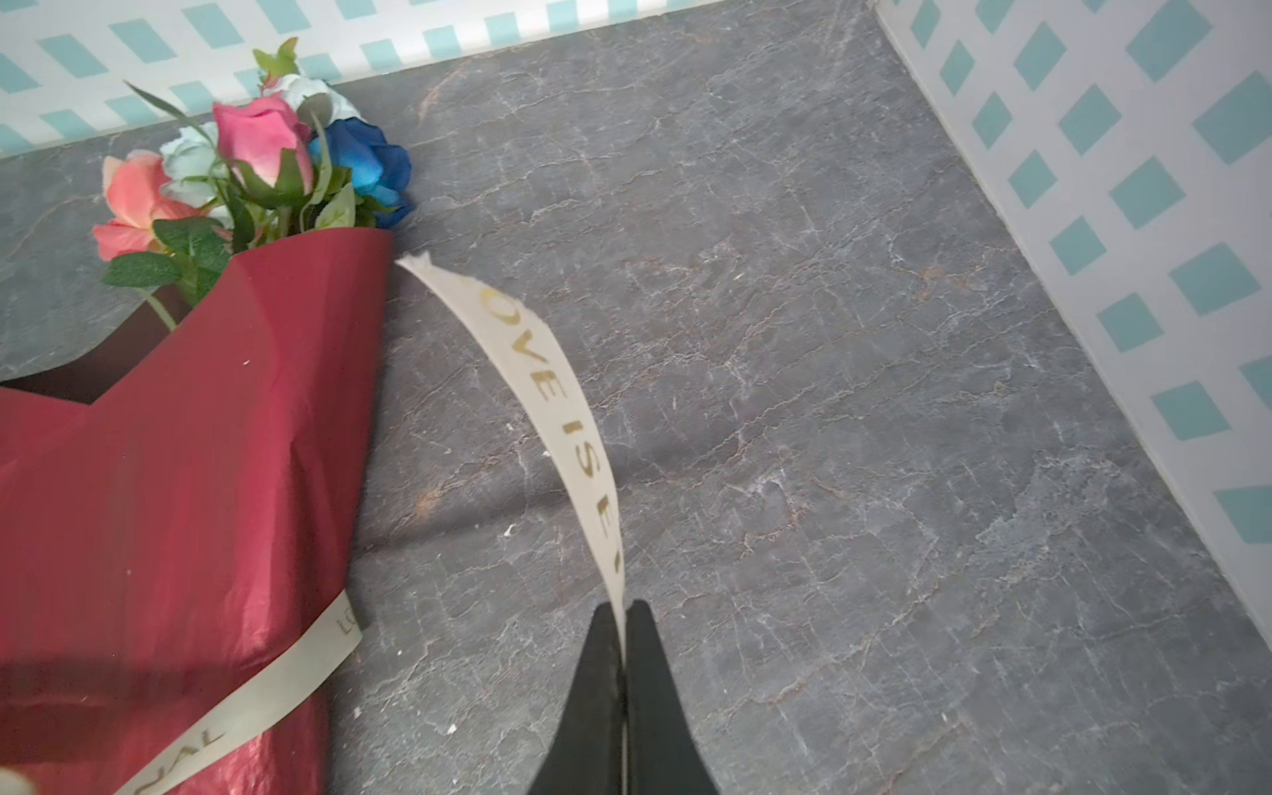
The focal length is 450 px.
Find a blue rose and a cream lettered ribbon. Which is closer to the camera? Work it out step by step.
Blue rose: pixel (377, 161), depth ~ 30.8 cm
Cream lettered ribbon: pixel (519, 343), depth ~ 8.5 cm
Depths: 8.5 < 30.8
Answer: cream lettered ribbon
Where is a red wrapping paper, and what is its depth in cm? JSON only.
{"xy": [179, 495], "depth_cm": 21.7}
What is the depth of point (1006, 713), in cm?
22.3
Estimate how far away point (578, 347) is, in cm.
30.5
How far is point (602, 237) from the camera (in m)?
0.335
